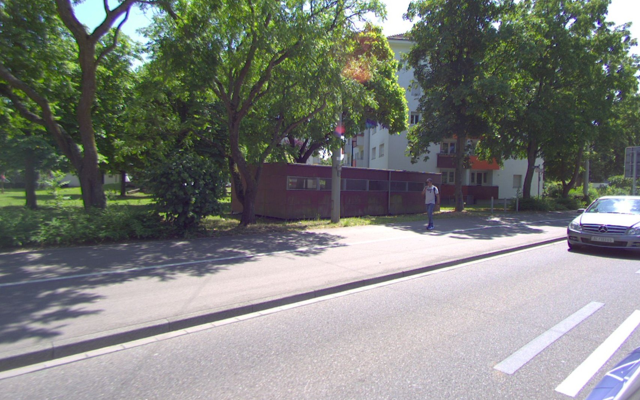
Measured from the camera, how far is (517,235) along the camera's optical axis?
11.6 metres

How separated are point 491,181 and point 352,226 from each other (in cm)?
2727

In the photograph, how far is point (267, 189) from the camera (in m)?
15.9

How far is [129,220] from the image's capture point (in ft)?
27.7

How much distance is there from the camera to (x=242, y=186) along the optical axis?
11914 mm

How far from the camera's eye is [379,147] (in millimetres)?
37557

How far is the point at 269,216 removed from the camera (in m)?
16.0

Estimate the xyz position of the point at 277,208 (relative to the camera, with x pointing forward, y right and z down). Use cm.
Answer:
(1540, -176, 32)

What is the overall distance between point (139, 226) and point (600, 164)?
50.4 m

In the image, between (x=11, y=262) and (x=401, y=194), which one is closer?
(x=11, y=262)

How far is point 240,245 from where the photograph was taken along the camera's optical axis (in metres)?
8.38

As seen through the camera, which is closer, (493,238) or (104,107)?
(493,238)

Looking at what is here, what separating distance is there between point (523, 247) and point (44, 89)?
12.1 meters

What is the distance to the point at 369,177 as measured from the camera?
17951 mm

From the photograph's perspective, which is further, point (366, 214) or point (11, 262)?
point (366, 214)

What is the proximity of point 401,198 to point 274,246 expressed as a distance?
40.9 feet

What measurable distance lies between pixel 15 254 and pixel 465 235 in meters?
10.8

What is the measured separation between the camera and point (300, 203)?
1533 cm

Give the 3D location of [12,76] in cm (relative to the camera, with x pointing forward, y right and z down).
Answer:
(728, -608, -235)

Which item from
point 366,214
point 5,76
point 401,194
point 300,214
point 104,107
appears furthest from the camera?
point 104,107

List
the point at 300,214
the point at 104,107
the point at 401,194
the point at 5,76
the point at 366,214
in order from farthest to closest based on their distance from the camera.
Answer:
the point at 104,107 → the point at 401,194 → the point at 366,214 → the point at 300,214 → the point at 5,76

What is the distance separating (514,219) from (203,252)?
14.4 metres

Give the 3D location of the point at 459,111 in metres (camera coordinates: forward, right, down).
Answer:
(19.84, 7.46, -4.56)
